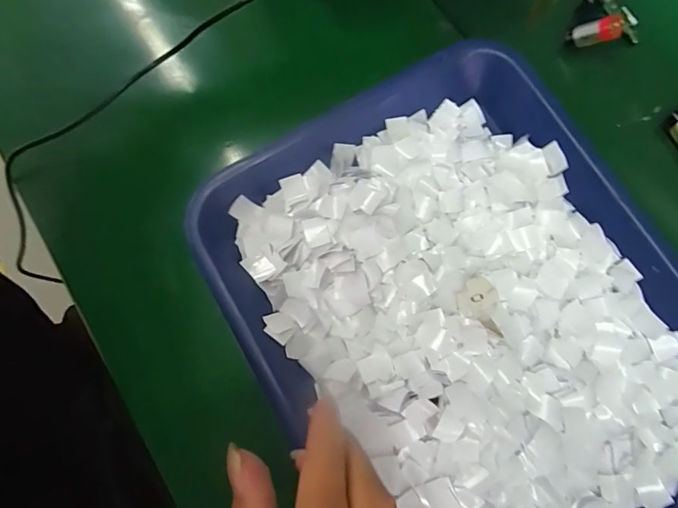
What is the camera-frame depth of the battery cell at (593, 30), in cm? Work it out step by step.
Opposite edges: (572, 40), (623, 23)
True size parallel to the image plane: about 3.9 cm
Apparent size = sqrt((623 - 572)^2 + (40 - 23)^2) = 54 px
Focal length: about 430 px
Distance = focal length * true size / apparent size = 430 * 3.9 / 54 = 31.1 cm
